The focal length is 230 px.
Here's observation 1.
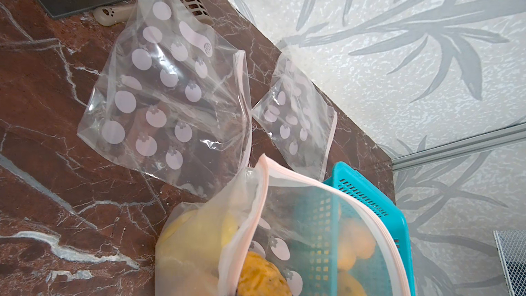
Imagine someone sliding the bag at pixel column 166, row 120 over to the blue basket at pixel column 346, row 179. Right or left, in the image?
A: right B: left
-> A: right
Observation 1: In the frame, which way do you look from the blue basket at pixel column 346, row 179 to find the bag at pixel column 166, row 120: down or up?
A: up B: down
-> A: up
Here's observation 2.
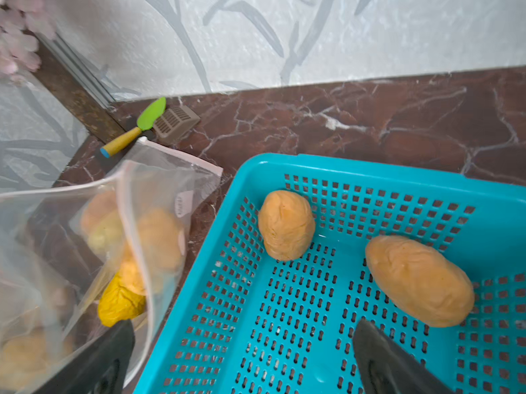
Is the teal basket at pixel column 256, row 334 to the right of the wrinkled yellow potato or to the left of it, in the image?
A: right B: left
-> B: left
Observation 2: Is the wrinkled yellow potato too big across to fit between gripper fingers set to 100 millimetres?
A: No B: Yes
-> A: No
